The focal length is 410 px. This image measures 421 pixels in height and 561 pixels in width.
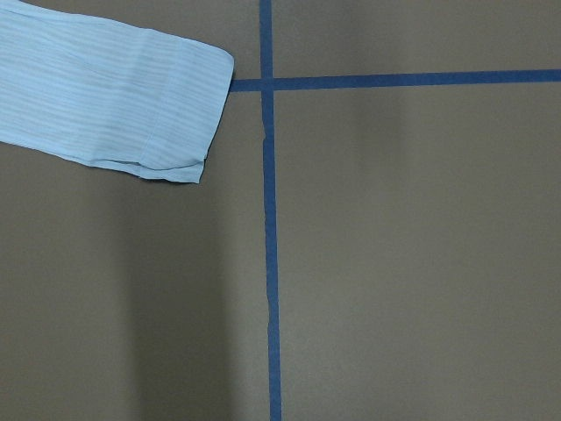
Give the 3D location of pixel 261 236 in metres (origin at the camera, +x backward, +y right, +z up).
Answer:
(-0.344, -0.017, -0.023)

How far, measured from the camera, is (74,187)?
1.130 ft

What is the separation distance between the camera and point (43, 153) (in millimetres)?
343

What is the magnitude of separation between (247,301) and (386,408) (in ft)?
0.497

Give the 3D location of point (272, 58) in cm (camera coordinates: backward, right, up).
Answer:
(-33.5, -0.8, 12.5)

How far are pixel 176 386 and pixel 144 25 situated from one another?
0.307 m

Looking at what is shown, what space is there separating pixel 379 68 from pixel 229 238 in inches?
7.41

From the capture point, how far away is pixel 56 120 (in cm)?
34.1

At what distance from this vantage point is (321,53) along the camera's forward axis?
13.17 inches

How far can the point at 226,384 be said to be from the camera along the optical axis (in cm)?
35.1

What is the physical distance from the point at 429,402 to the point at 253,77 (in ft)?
1.032

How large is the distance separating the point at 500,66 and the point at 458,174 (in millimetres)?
95

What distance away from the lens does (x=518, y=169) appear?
1.109ft

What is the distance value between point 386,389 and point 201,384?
0.525 feet

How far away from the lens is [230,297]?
0.348 metres

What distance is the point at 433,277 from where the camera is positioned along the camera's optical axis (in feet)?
1.131

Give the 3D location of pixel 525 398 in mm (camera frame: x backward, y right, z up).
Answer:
(-348, 210, -163)

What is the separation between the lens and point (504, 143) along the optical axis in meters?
0.337
